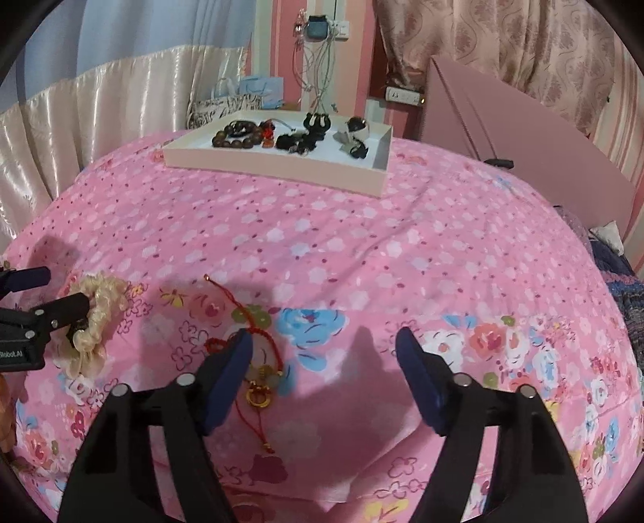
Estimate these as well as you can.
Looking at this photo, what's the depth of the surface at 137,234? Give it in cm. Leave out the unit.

20.2

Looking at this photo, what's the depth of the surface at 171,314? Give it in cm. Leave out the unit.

14.5

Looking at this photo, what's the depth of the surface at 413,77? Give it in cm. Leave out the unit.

80.3

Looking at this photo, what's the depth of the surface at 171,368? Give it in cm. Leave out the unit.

11.9

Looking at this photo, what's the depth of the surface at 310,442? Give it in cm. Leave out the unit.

10.0

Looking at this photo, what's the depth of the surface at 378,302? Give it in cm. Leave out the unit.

16.7

